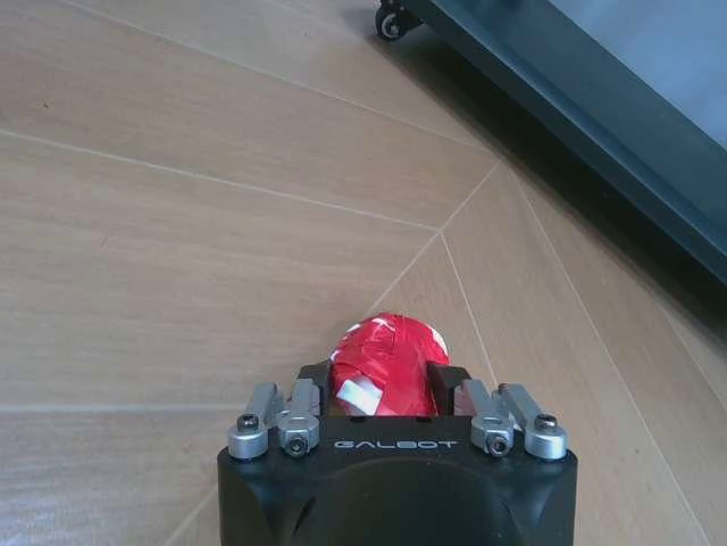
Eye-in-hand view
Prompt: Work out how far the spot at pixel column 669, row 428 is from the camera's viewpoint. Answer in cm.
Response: 32.0 centimetres

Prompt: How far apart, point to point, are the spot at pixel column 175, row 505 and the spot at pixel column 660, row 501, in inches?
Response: 11.1 inches

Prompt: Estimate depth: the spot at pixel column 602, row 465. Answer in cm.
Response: 26.7 centimetres

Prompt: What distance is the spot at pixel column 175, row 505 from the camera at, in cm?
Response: 16.0 centimetres

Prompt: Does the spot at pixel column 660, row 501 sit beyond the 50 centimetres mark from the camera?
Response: nope

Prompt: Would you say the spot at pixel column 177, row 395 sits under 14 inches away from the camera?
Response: yep

